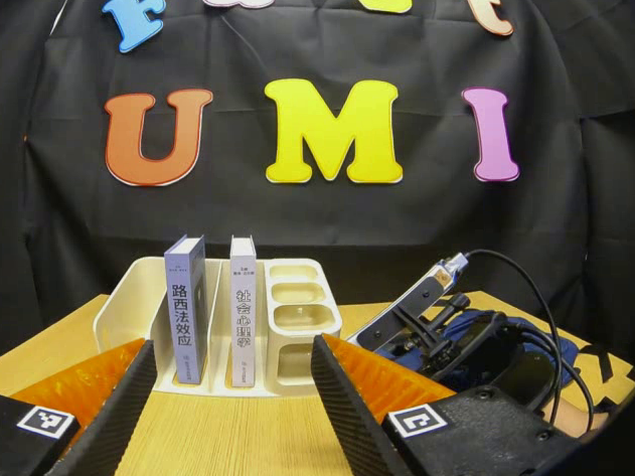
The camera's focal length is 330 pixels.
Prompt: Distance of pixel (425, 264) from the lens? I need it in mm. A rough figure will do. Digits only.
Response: 810

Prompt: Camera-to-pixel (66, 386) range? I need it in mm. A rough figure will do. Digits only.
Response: 76

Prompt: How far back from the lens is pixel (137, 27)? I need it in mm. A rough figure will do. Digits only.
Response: 619

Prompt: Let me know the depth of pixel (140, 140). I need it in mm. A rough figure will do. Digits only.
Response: 663

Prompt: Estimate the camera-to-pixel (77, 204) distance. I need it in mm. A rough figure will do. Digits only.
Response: 647

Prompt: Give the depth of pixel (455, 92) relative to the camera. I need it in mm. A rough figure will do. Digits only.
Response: 745

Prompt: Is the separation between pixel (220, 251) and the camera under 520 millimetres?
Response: no

